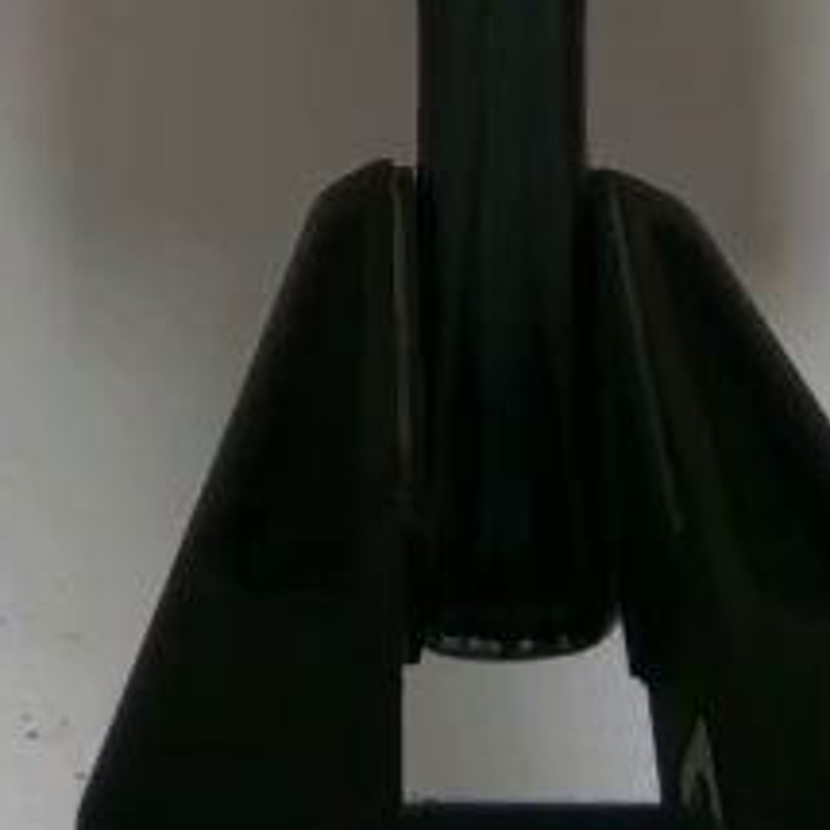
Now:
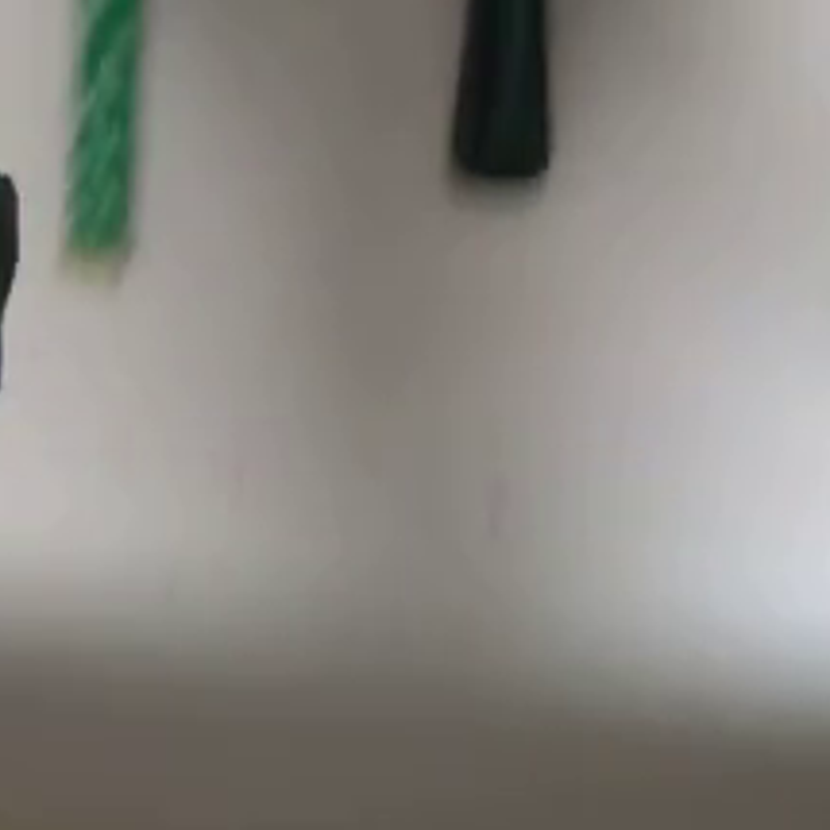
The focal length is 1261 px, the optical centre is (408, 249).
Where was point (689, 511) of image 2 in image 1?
out of view
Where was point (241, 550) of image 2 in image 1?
out of view
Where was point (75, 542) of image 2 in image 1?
out of view
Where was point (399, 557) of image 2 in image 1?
out of view
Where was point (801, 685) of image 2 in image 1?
out of view
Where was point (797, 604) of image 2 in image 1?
out of view
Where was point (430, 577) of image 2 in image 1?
out of view
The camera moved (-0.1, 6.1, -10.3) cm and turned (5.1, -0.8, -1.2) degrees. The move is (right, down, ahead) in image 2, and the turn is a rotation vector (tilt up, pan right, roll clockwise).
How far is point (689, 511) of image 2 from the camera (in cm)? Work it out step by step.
Match in image 1: out of view, so can't triangulate
Depth by eye ≈ 27.4 cm
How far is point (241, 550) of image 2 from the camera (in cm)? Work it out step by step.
Match in image 1: out of view, so can't triangulate
Depth by eye ≈ 28.1 cm
